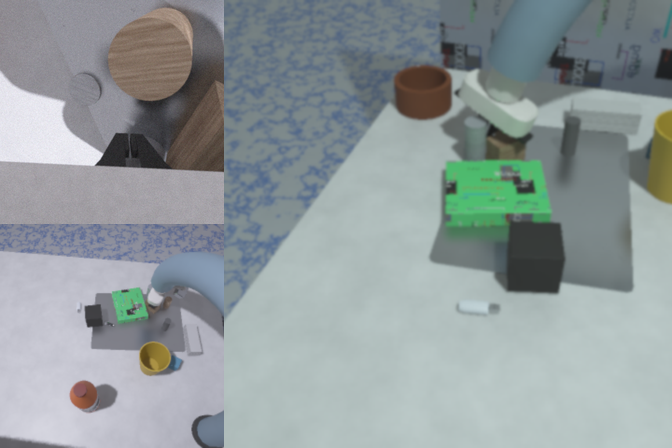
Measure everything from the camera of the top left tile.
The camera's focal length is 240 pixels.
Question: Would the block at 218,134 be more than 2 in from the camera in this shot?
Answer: Yes.

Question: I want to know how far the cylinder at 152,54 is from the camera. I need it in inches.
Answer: Estimated at 2.8 in.

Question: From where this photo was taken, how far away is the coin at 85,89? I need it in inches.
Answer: 5.1 in or so.

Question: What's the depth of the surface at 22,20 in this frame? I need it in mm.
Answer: Its depth is about 125 mm.

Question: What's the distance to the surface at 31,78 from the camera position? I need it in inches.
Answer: Approximately 5.5 in.

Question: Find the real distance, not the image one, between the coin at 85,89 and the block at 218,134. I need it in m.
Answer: Approximately 0.074 m.

